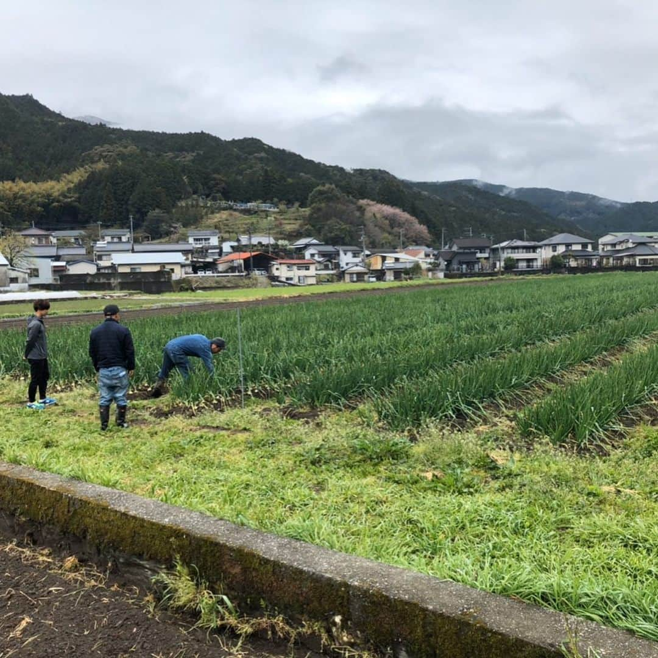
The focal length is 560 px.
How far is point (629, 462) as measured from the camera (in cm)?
423

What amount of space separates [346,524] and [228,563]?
81 centimetres

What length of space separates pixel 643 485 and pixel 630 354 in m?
4.77

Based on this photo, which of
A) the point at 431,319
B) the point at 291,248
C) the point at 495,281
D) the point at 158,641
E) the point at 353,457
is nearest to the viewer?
the point at 158,641

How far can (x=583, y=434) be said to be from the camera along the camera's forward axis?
15.1 feet

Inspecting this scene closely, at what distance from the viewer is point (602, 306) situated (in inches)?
591

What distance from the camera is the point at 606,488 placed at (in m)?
3.69

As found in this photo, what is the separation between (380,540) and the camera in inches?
114

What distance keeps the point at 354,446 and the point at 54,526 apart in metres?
2.30

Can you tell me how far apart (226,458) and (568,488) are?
2537 millimetres

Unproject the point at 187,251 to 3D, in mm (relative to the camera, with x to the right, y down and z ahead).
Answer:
(-16420, -8973, 65750)

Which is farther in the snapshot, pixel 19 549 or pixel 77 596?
pixel 19 549

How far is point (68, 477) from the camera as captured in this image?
3.49 metres

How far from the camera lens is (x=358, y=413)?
5.72m

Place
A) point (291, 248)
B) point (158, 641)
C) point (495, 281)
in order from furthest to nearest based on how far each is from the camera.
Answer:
point (291, 248) → point (495, 281) → point (158, 641)

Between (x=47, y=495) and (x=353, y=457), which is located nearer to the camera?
(x=47, y=495)

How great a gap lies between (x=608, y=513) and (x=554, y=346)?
532 cm

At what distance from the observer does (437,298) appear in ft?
68.7

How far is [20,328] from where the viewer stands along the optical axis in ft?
50.4

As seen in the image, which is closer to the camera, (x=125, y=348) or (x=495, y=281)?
(x=125, y=348)

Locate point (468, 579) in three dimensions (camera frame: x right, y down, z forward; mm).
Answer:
(572, 1031, 2322)

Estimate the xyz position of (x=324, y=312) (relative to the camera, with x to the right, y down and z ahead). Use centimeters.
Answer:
(-13, -47, 1596)

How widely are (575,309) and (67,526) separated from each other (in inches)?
556
